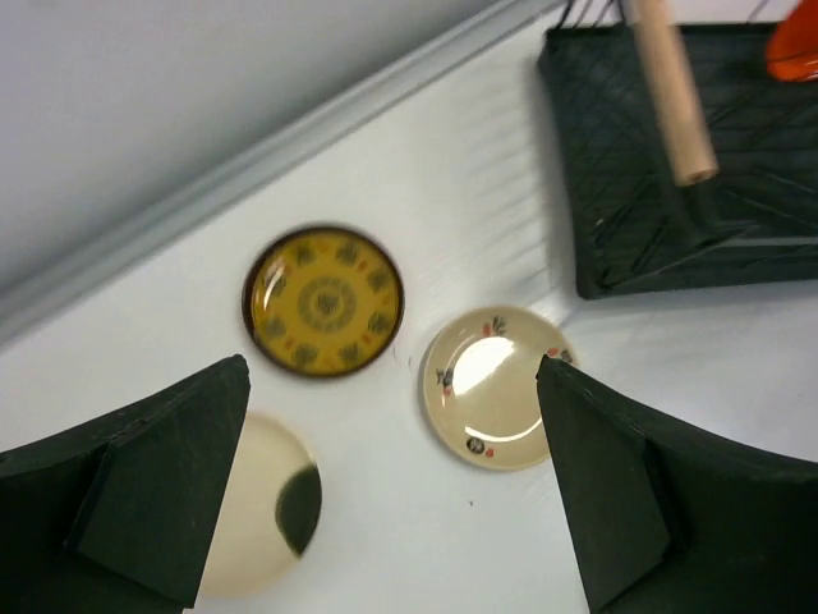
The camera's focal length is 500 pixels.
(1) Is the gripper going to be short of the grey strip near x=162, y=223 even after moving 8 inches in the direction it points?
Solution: Yes
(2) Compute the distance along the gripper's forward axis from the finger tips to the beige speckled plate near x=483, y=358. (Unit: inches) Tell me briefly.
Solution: Roughly 7.5 inches ahead of the tips.
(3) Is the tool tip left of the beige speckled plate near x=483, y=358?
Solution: Yes
